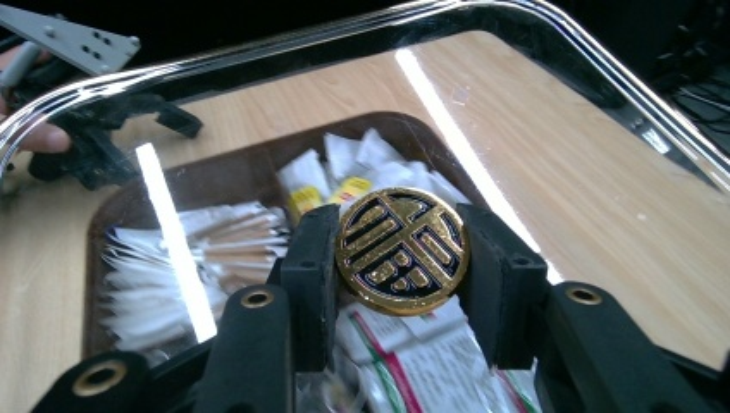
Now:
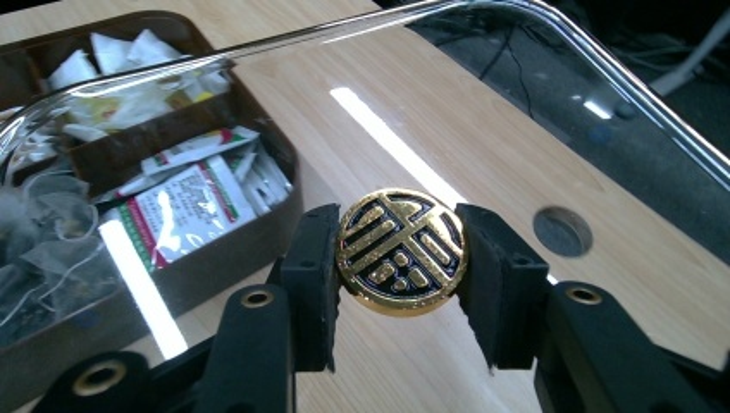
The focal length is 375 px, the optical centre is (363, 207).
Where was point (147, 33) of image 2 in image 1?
[372, 132]
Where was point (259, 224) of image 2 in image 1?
out of view
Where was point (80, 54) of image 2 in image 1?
[313, 154]
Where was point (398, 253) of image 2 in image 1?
moved
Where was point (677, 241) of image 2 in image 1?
out of view
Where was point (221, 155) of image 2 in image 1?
hidden
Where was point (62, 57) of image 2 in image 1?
[294, 154]
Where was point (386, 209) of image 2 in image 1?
moved
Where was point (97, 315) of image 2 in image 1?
out of view
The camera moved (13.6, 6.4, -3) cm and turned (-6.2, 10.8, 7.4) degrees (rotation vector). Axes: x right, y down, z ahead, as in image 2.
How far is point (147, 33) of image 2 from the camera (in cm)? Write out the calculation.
Same point in image 1: (372, 132)
Lens distortion: small
With the camera's turn undone = (372, 132) rotated by (6.2, -10.8, -7.4) degrees = (287, 91)
Shift in x = 287 - 147 = 140 px
Pixels from centre = 287 - 363 = -76 px
Depth = (focal length * move right - pixels from centre * move ahead) / shift = (375 * 13.6 - (-76) * (-3)) / 140 = (5100 - 228) / 140 = 4872 / 140 = 34.8 cm
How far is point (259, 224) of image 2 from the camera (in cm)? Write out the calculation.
Same point in image 1: out of view, so can't triangulate
Depth ~ 23.0 cm
